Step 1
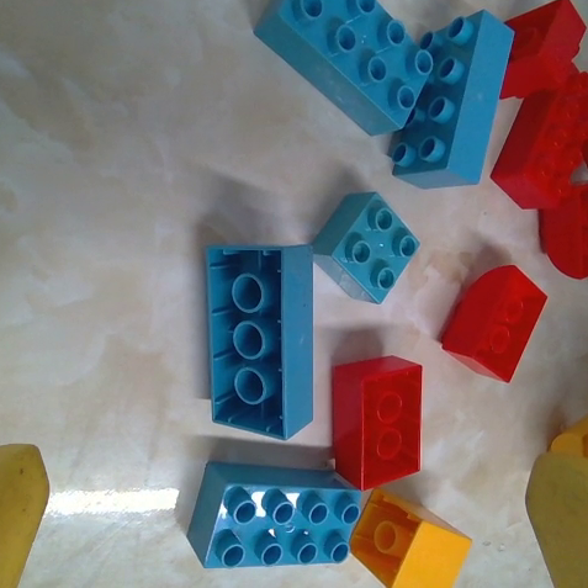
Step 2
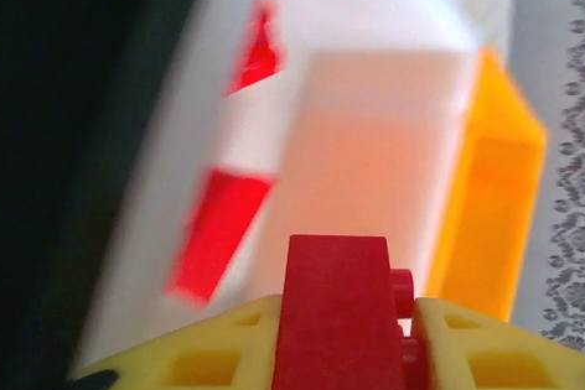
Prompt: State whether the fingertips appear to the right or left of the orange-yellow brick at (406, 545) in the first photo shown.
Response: left

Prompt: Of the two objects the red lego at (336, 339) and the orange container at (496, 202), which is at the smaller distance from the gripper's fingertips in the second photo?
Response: red lego

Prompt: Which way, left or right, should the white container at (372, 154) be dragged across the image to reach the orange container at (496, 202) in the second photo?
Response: right

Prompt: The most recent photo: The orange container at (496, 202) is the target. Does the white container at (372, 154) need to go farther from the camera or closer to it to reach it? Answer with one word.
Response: farther

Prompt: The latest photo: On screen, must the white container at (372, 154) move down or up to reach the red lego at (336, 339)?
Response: down

